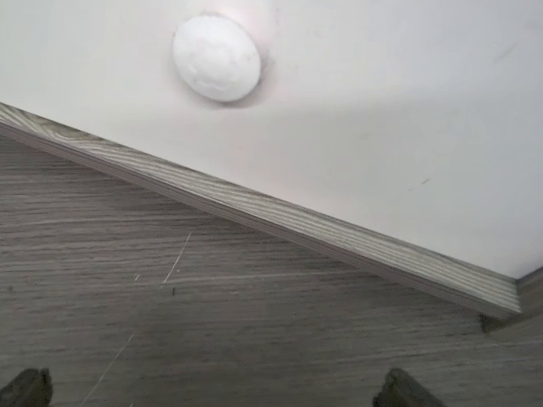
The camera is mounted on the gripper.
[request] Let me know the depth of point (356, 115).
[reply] 11.7 centimeters
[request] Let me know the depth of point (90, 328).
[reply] 13.7 centimeters
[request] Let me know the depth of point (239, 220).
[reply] 16.3 centimeters
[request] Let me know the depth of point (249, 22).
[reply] 10.0 centimeters
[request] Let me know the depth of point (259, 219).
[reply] 15.9 centimeters
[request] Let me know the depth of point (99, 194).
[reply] 16.9 centimeters
